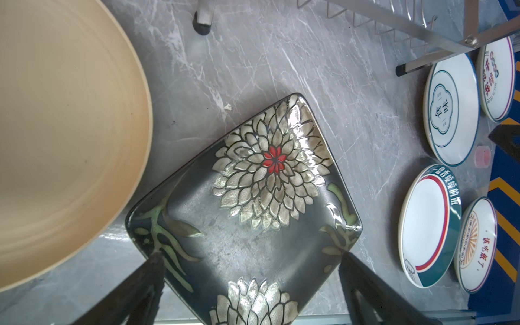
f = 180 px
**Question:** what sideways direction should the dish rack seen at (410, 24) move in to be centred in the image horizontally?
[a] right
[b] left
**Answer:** [b] left

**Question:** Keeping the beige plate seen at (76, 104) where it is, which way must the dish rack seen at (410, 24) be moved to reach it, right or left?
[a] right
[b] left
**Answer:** [b] left

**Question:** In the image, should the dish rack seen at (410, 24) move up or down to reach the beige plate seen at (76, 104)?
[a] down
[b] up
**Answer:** [a] down

